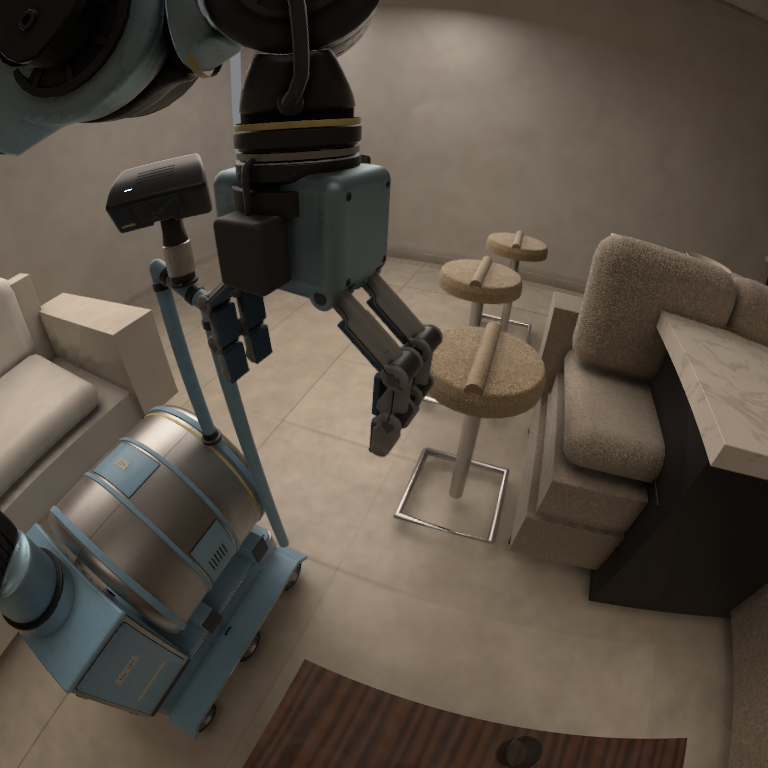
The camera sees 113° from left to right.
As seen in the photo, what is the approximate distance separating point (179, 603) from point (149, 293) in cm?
345.9

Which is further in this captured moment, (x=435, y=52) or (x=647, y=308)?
(x=435, y=52)

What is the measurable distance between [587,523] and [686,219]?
3138 millimetres

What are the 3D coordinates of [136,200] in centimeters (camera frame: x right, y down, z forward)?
(-32.9, -24.4, 40.4)

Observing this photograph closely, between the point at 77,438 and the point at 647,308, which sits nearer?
the point at 647,308

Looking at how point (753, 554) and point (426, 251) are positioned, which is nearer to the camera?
point (753, 554)

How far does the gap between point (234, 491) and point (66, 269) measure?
9.872 ft

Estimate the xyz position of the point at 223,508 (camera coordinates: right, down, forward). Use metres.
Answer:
(-0.370, 0.287, 0.812)

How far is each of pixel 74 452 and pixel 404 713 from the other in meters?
1.336

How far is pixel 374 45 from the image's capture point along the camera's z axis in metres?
2.625

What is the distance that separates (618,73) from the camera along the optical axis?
204.9 cm

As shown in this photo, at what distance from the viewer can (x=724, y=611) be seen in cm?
89.4

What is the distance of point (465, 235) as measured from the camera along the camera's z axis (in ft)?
11.389

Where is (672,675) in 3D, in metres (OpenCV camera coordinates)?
(0.997, 1.007, 0.803)

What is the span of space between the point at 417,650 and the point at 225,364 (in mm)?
1152

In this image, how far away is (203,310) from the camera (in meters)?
0.244

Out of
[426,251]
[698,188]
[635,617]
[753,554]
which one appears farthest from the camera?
[426,251]

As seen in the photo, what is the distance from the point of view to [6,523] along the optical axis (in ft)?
1.370

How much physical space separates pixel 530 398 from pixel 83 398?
4.946 feet

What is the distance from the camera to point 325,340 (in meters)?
2.488

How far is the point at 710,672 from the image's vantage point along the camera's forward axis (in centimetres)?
75.9

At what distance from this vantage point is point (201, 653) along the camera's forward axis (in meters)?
0.809

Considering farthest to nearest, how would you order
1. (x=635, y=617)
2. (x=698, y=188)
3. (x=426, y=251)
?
(x=426, y=251) > (x=698, y=188) > (x=635, y=617)
